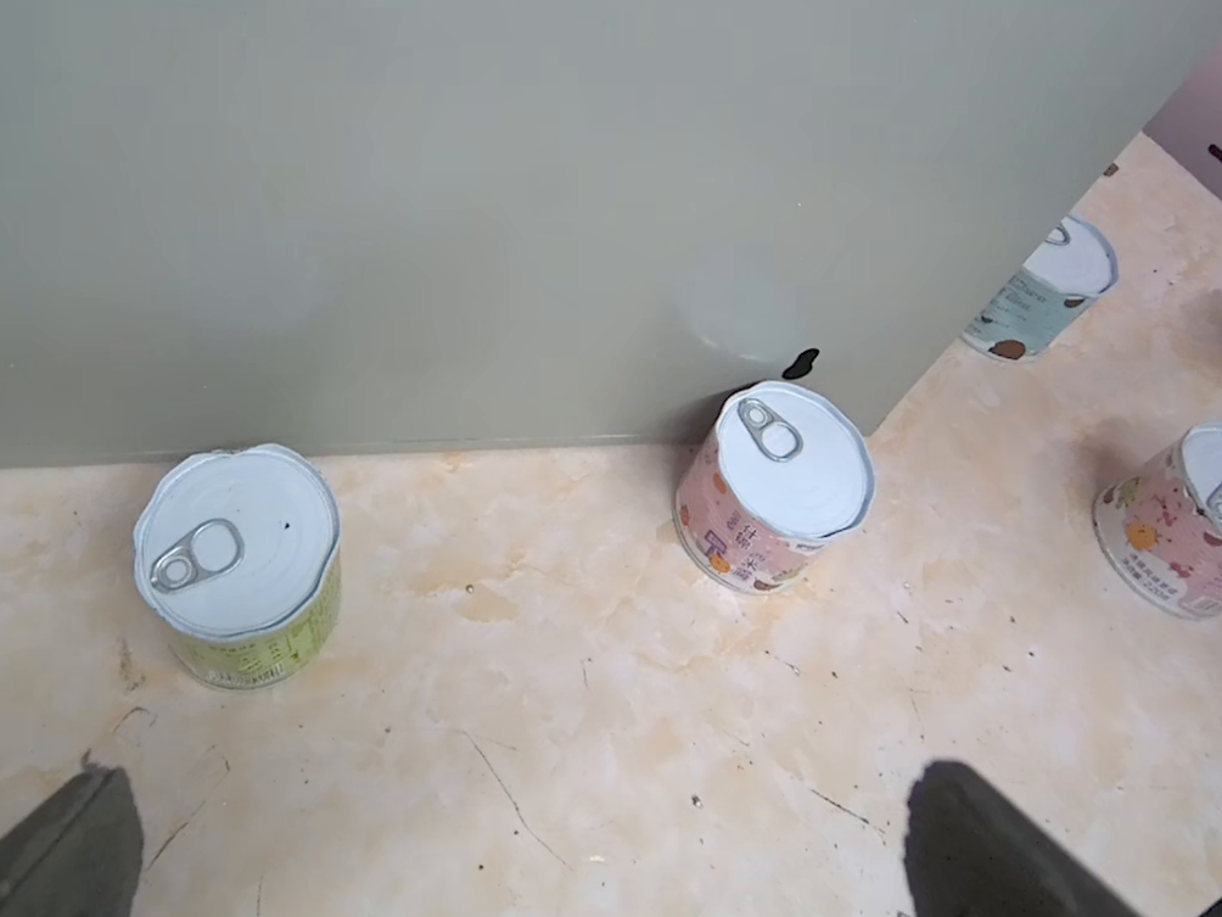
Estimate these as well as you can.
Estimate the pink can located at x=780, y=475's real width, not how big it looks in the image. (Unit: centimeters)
7 cm

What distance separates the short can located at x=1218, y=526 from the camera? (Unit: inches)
15 in

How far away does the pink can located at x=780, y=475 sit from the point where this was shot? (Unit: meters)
0.36 m

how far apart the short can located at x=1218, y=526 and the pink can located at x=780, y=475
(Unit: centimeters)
22 cm

